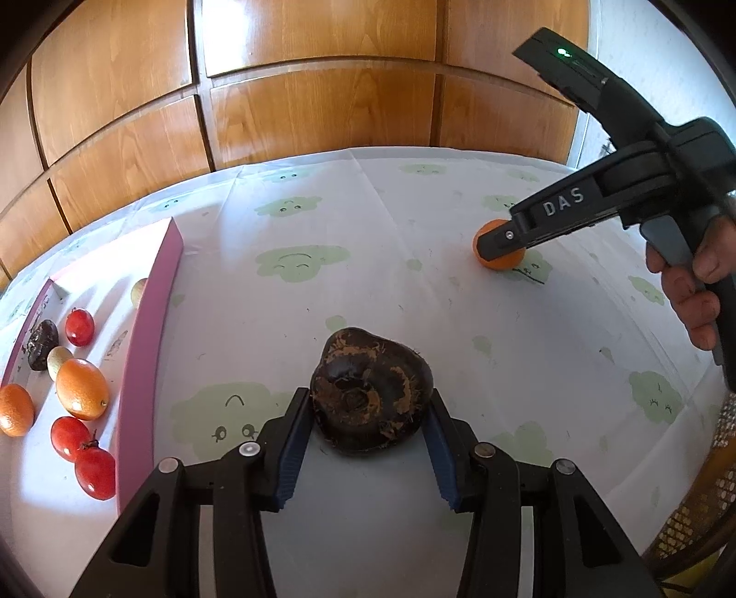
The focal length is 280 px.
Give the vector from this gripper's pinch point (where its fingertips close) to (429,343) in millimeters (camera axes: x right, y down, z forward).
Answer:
(35, -22, 22)

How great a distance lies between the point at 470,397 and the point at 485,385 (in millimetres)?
12

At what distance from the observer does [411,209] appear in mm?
256

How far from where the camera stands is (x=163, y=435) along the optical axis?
10.7 cm

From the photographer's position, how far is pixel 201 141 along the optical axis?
336 millimetres

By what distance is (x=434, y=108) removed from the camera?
383 millimetres

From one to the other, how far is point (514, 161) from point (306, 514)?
1.911 ft

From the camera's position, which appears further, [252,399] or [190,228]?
[190,228]

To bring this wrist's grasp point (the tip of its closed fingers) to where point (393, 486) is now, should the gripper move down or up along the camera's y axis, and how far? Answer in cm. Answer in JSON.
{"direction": "down", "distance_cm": 3.3}

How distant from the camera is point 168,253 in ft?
0.584

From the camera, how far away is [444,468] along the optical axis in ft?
0.246

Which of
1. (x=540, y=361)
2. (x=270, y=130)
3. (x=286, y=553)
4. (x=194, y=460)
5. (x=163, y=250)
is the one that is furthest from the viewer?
(x=270, y=130)

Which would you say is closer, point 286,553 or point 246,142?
point 286,553

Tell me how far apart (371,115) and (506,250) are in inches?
14.84

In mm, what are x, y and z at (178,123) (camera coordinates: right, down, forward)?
(-301, -317, 295)

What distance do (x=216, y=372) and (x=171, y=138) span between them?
43.9cm

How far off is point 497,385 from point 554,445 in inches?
1.78

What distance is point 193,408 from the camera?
0.394ft

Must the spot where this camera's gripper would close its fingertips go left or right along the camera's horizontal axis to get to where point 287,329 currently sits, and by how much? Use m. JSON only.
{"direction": "left", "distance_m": 0.045}

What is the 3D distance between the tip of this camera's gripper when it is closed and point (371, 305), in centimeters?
6.0

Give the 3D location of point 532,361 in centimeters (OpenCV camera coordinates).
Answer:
(9.6, 2.4, 14.3)

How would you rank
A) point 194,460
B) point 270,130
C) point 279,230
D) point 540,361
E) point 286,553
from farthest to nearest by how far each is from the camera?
point 270,130
point 279,230
point 540,361
point 194,460
point 286,553

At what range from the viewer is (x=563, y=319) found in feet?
0.543

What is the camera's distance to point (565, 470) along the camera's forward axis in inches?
2.26

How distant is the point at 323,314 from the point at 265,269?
6.5 cm

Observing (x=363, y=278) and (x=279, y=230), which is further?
(x=279, y=230)

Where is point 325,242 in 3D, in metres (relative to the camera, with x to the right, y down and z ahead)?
(-0.032, -0.062, 0.217)
